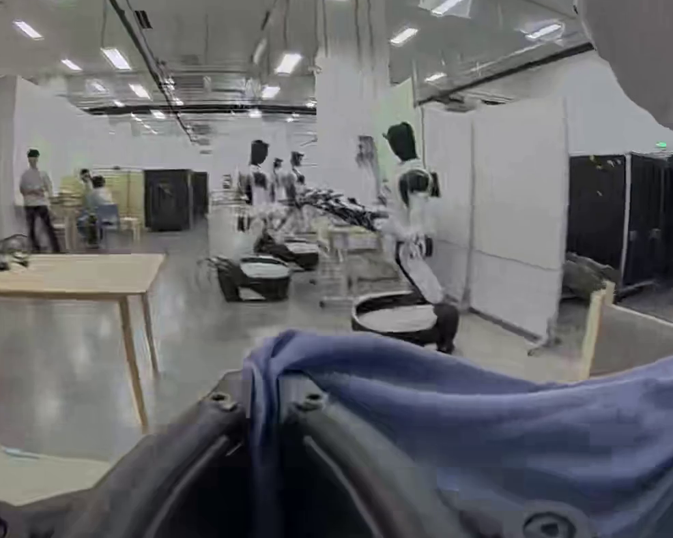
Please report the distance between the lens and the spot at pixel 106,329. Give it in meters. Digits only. 2.8
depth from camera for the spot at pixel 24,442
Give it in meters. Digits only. 1.3
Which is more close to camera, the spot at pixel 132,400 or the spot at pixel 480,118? spot at pixel 132,400
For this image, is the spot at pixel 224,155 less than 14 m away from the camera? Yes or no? yes
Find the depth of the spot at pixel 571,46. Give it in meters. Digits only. 5.8
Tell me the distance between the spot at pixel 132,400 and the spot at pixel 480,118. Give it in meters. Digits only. 3.3
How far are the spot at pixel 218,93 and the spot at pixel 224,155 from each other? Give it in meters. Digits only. 1.7
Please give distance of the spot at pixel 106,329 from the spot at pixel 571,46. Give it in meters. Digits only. 8.5
